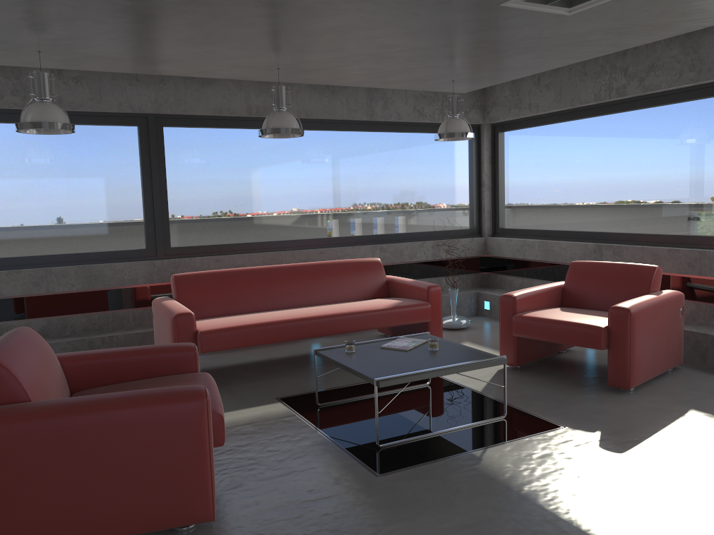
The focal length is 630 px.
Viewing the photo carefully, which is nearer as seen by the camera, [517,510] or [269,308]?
[517,510]

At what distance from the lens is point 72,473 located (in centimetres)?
271

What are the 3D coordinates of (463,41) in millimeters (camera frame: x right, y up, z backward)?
(778, 1647, -4572)

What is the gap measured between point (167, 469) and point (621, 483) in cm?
230

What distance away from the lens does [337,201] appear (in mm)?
7510

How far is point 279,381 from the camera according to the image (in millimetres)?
5345

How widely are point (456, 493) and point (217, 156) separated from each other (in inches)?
187

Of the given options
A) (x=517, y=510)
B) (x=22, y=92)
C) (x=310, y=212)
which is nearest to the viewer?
(x=517, y=510)

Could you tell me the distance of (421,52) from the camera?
4861 millimetres

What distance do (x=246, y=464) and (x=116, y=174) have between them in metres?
3.85

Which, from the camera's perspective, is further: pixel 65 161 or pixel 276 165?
pixel 276 165

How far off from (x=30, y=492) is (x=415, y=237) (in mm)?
5894

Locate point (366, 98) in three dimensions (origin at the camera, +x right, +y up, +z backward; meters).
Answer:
(0.11, 2.00, -7.41)

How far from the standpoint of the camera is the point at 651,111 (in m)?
6.24

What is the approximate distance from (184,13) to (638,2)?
270 centimetres

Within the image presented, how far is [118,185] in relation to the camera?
6366 mm

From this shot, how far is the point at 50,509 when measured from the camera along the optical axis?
270cm

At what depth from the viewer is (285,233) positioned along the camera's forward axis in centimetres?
724

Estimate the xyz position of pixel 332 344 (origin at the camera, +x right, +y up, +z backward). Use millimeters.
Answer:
(-262, -820, -6639)

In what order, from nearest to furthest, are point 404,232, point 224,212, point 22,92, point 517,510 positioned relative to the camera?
point 517,510, point 22,92, point 224,212, point 404,232

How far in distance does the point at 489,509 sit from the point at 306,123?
517cm

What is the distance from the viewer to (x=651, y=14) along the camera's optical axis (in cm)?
401

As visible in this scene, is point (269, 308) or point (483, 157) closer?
point (269, 308)
